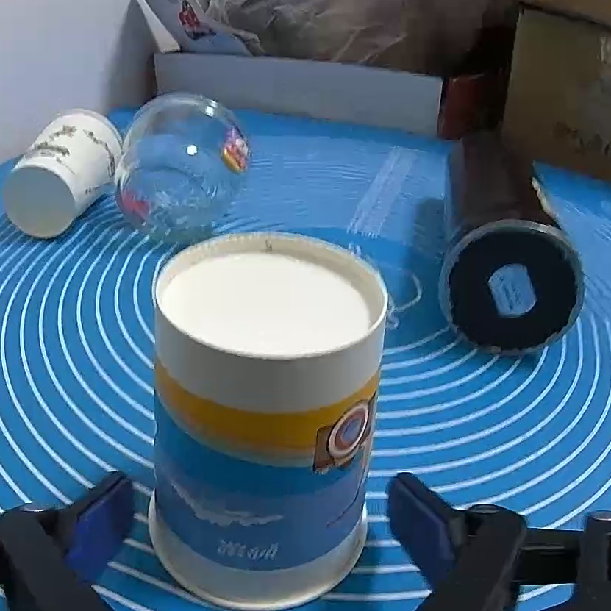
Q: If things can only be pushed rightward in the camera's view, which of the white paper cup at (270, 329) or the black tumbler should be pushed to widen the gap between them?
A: The black tumbler.
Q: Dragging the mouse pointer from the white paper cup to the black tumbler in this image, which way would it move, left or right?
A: Right.
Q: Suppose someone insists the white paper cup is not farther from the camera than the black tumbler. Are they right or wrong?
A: Right.
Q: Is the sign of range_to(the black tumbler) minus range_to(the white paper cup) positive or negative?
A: Positive.
